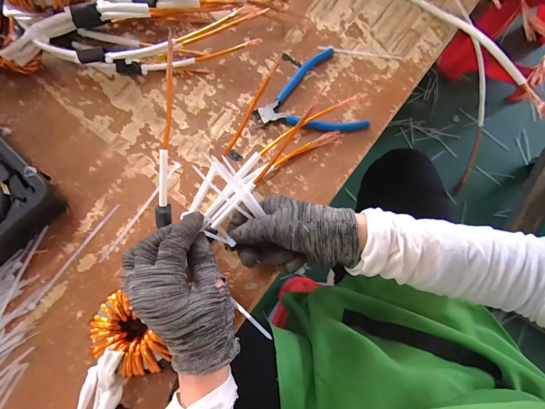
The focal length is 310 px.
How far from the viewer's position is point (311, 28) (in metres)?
0.429

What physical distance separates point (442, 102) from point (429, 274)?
1220 mm

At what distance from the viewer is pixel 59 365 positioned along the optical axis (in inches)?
13.10

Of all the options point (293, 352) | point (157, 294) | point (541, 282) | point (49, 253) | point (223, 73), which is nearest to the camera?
point (157, 294)

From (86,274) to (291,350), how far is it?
0.308 metres

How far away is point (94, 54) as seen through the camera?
0.353m

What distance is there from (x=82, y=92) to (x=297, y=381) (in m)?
0.493

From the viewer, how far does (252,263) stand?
0.311 meters

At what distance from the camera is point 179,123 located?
1.298 feet

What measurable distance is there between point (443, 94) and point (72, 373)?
4.719 feet

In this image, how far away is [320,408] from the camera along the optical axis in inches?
16.00

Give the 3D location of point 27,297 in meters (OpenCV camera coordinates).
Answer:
(-0.278, 0.105, 0.348)

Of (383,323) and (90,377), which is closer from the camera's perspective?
(90,377)

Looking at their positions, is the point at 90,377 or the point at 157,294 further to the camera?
the point at 90,377

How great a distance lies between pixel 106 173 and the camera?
38.3 centimetres

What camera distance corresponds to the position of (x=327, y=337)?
1.554ft

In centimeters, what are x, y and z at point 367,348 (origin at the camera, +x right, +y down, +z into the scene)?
(13.5, 20.4, 43.5)

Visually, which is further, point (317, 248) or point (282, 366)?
point (282, 366)

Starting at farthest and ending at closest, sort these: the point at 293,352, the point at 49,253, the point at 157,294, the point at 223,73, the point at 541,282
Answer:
the point at 293,352, the point at 223,73, the point at 49,253, the point at 541,282, the point at 157,294

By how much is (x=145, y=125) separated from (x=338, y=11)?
311 mm

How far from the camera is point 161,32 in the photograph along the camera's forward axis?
42.6 cm

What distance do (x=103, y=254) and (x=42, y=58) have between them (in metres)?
0.274

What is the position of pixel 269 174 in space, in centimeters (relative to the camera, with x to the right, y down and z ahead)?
(-0.3, -3.7, 38.3)
